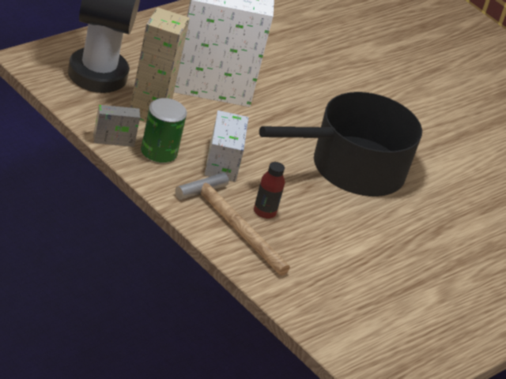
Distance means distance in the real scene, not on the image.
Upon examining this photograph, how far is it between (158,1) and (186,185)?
1.932 metres

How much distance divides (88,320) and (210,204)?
0.793 meters

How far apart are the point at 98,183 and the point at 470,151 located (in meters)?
1.144

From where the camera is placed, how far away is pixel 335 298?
2986 millimetres

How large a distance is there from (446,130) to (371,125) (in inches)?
7.98

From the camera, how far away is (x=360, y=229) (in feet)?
10.368

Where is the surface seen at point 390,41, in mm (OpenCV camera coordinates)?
(313, -338, 3728)

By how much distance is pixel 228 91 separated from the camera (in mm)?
3384

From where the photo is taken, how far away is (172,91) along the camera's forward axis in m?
3.297

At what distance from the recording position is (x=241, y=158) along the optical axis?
3160mm

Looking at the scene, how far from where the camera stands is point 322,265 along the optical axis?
3.051 m

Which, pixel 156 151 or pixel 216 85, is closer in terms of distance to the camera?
pixel 156 151

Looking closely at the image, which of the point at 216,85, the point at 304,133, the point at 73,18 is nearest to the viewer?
the point at 304,133

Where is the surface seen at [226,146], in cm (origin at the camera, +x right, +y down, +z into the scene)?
(-5.1, -8.3, 314.6)

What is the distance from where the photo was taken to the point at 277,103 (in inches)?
135.43

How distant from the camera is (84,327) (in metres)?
3.778

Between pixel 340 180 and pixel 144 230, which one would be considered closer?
pixel 340 180
